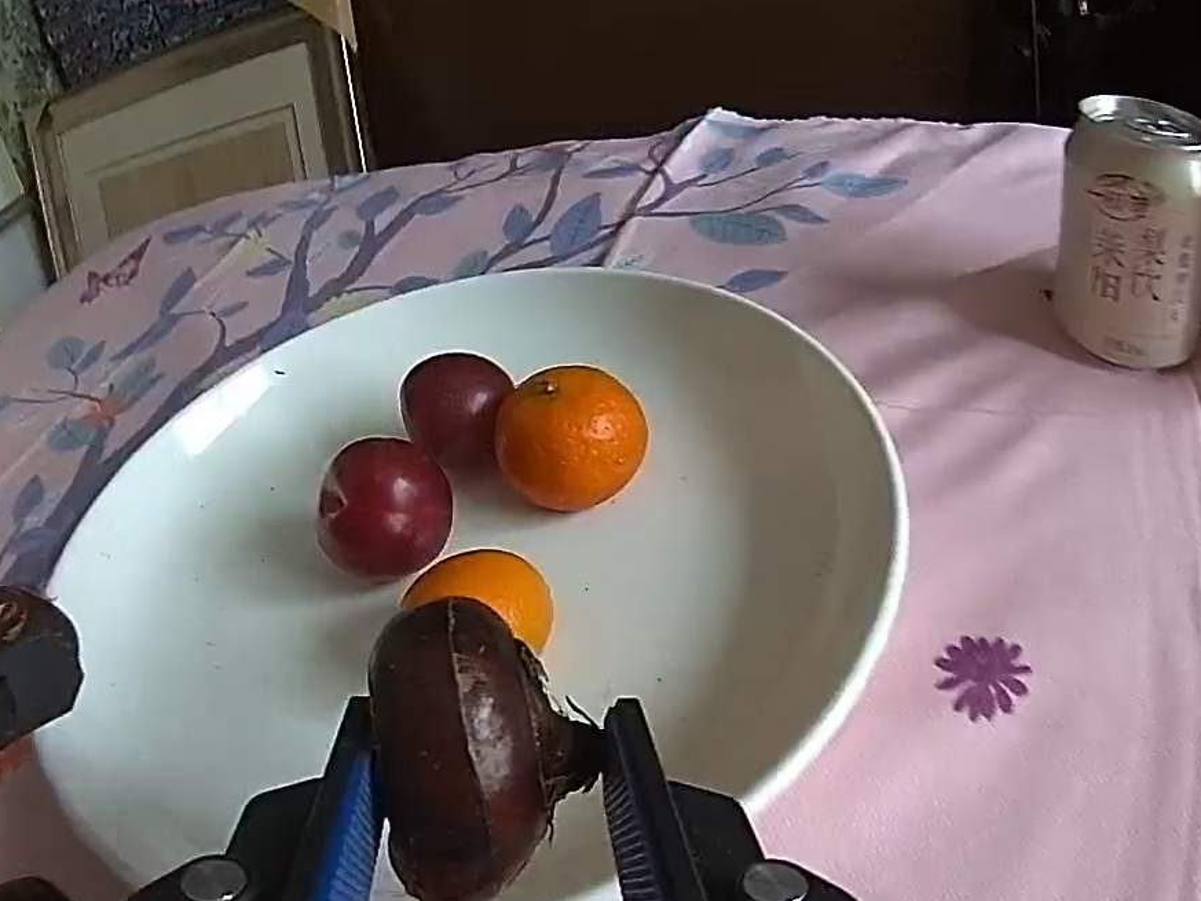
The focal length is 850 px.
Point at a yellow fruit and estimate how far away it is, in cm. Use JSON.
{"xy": [494, 568], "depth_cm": 20.8}
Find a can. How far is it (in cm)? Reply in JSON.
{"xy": [1145, 190], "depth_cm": 20.3}
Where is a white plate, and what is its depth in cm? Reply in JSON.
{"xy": [732, 593], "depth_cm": 22.0}
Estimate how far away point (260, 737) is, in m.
0.224
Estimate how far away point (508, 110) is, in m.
1.025
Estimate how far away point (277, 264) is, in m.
0.466
